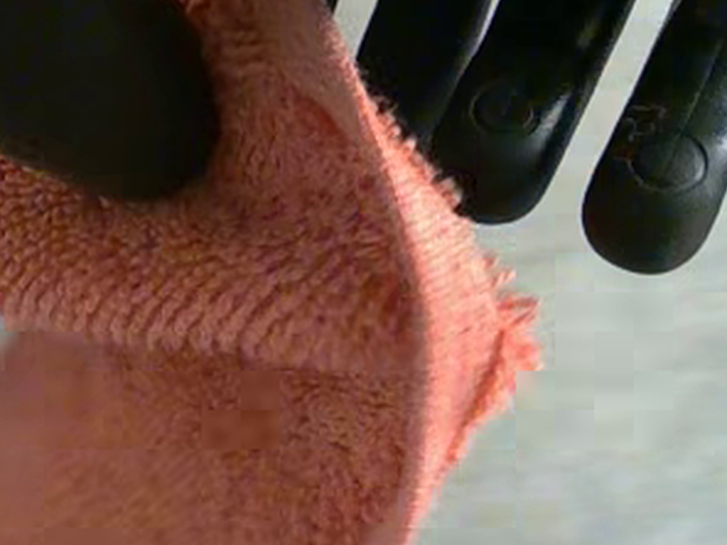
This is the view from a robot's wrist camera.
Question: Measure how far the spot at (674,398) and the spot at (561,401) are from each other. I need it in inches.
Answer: 2.8 inches

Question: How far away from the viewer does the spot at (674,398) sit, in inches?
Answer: 22.9 inches

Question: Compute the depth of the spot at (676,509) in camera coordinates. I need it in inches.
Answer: 23.0 inches

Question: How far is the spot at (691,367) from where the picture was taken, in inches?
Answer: 23.0 inches

